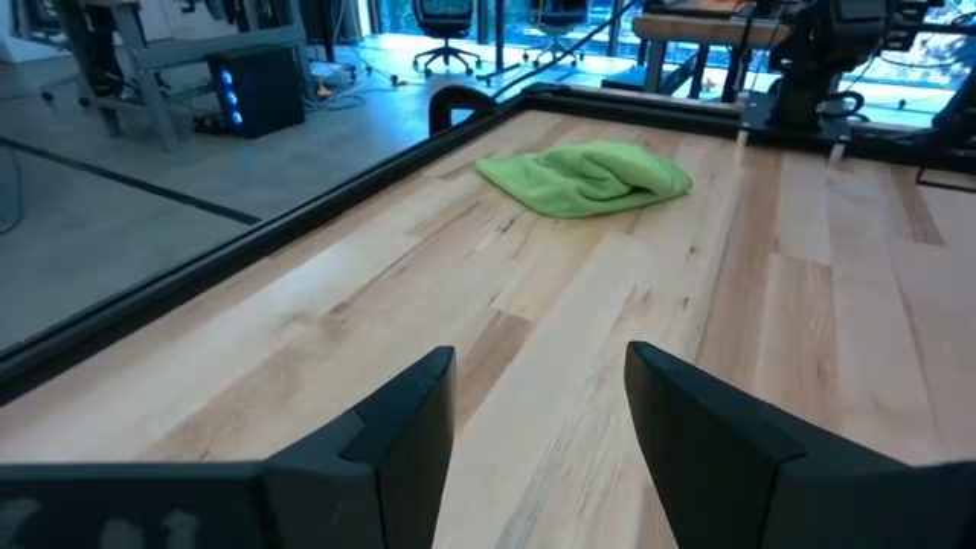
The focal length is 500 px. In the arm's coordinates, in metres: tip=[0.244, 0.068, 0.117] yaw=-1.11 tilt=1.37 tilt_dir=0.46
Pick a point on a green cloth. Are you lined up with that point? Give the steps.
Green cloth: at (598, 177)
Where the gripper would land, going straight down: below the picture
Gap right in the picture: about 0.086 m
Gap up in the picture: about 0.346 m
Picture right, in the arm's axes = (cos(yaw), sin(yaw)) = (cos(-1.11), sin(-1.11)) = (0.445, -0.896)
Picture up, in the arm's axes = (-sin(yaw), cos(yaw)) = (0.896, 0.445)
Move = gap right * picture right + gap up * picture up = 0.086 * (0.445, -0.896) + 0.346 * (0.896, 0.445) = (0.348, 0.077) m
Goal = tip + move = (0.244, 0.068) + (0.348, 0.077) = (0.592, 0.145) m
Length of the move = sqrt(0.348^2 + 0.077^2) = 0.356 m
Lined up (within 0.02 m)? 0.356 >= 0.02, so no
